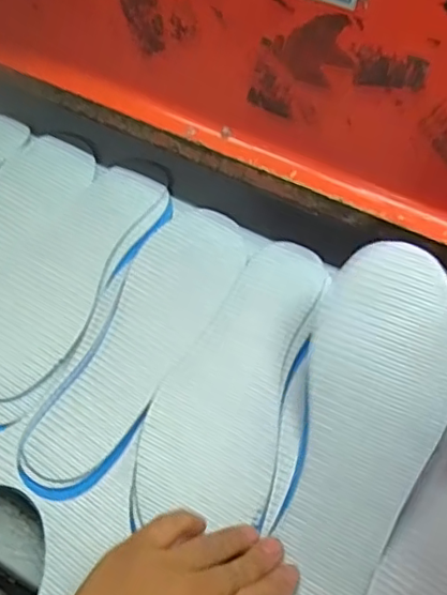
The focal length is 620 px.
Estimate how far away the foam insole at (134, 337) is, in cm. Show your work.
Edges: (220, 215), (39, 484)
True span ≈ 25.1 cm
Span in pixels = √((220 - 39)² + (484 - 215)²) = 324 px
Depth = focal length · true span / span in pixels = 620 · 25.1 / 324 = 48.0 cm
